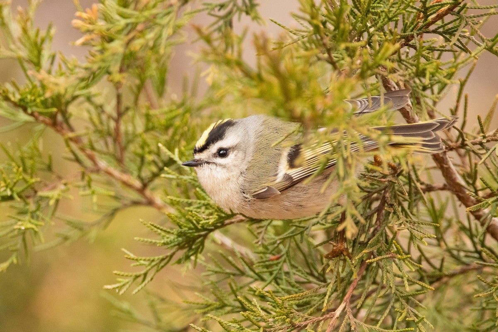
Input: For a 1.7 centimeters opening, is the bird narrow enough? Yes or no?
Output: no
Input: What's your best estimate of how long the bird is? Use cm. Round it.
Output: 9 centimeters
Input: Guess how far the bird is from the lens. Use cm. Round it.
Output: 21 centimeters
